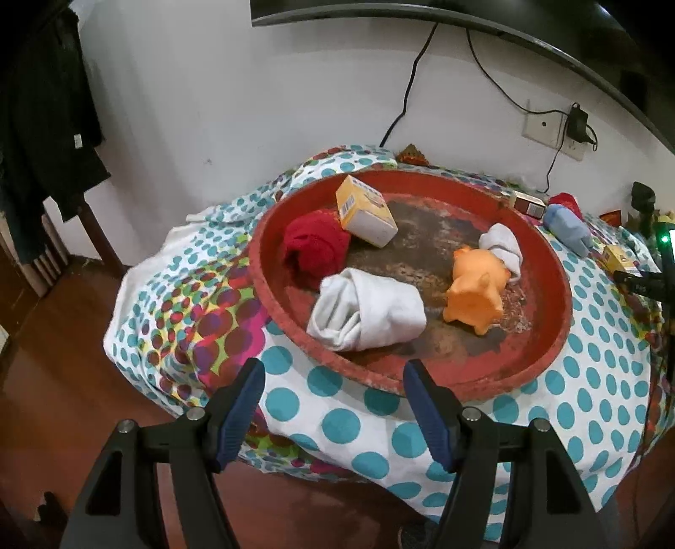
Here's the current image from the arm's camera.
What distance separates the small white sock seen at x=501, y=244 from the camera in centimetres? Roughly is fine.
Its depth is about 22 centimetres.
In terms of depth, which comes first from the camera: the red sock ball seen at x=314, y=248 or the round red tray seen at x=544, y=355?
Should be the round red tray.
Between the yellow box seen at x=365, y=211 and the orange toy pig seen at x=476, y=291, which is at greater depth?
Looks like the yellow box.
Need to know the nearer one: the white sock roll seen at x=367, y=312 or the point at x=175, y=131.
The white sock roll seen at x=367, y=312, by the look of it.
The point at x=274, y=494: how much farther than the point at x=237, y=346 in centimetres? Roughly is fine.
The point at x=274, y=494 is 35 centimetres farther back.
In this picture, how far from the camera is the point at x=219, y=362 in centimetres? Roughly is fine.
Its depth is about 18 centimetres.
Estimate how far from the lens the point at x=372, y=227 is. Use centimetres. Roughly is fine.
The point at x=372, y=227 sits about 24 centimetres away.
How far does the camera sit from the point at x=376, y=137 in centimetres? Roughly is fine.
Around 45 centimetres.
